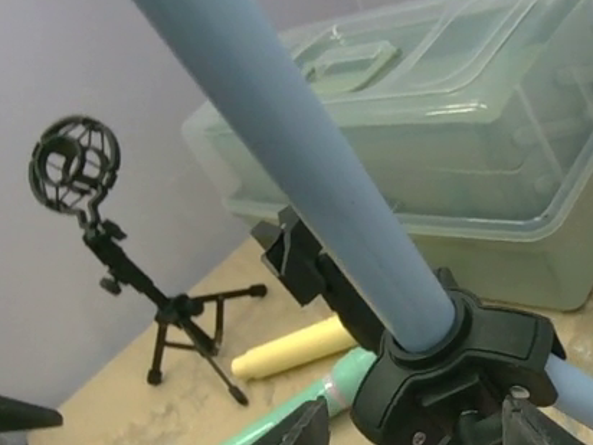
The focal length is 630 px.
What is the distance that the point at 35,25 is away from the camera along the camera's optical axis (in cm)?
76.1

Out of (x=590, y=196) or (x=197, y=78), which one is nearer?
(x=197, y=78)

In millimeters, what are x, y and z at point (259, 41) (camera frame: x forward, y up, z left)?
(128, 35, 6)

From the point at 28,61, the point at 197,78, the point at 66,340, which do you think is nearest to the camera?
the point at 197,78

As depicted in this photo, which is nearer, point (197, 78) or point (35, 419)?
point (197, 78)

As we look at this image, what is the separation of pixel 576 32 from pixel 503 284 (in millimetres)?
207

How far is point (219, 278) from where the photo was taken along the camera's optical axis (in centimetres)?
87.4

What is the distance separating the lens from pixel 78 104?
0.795 m

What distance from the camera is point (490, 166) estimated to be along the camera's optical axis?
42.5cm

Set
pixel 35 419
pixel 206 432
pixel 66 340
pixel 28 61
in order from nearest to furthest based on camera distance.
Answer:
pixel 35 419, pixel 206 432, pixel 28 61, pixel 66 340

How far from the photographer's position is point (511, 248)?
1.444 feet

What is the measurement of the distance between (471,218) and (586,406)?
31.5cm

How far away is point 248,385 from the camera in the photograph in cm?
66.6

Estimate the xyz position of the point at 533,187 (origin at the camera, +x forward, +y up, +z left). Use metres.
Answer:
(0.420, 0.025, -0.166)

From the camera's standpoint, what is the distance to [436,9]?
1.755 ft

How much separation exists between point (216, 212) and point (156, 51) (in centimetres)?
21.6

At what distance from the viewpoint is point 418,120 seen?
43.7cm

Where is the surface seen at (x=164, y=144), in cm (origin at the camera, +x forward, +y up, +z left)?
(84.5, 9.7, 16.0)

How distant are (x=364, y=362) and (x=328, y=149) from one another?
414mm

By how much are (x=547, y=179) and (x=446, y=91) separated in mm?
94

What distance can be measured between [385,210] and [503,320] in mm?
45

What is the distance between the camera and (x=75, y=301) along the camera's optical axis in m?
0.847

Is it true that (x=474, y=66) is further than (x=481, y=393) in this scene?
Yes
